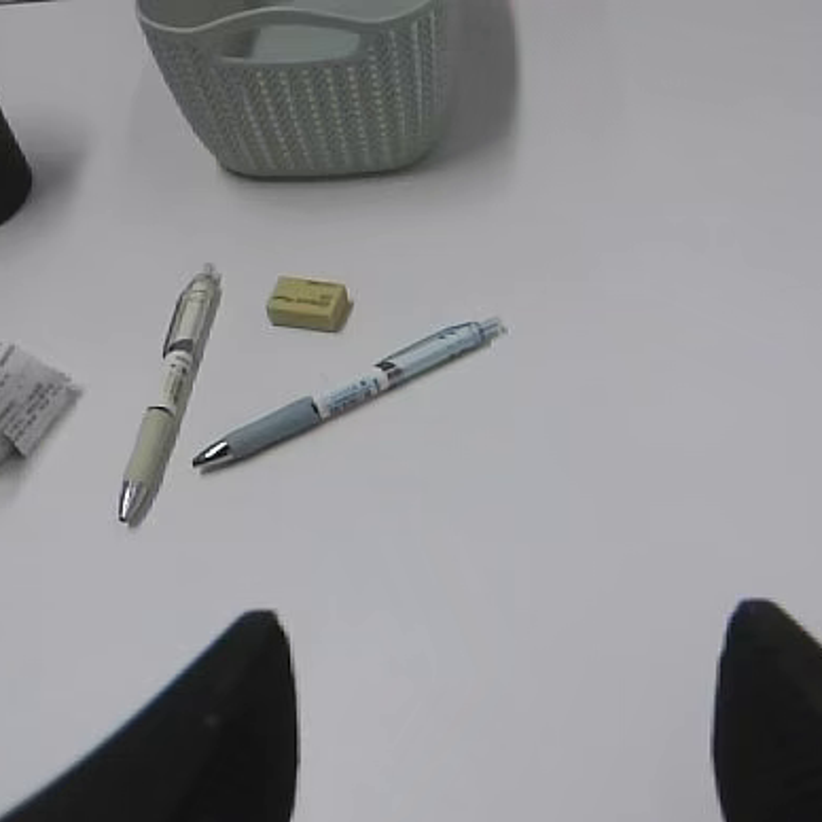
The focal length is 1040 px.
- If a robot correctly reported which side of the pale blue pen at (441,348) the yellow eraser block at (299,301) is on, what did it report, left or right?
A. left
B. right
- A
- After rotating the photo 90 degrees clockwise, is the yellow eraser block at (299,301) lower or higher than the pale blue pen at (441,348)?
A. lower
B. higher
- B
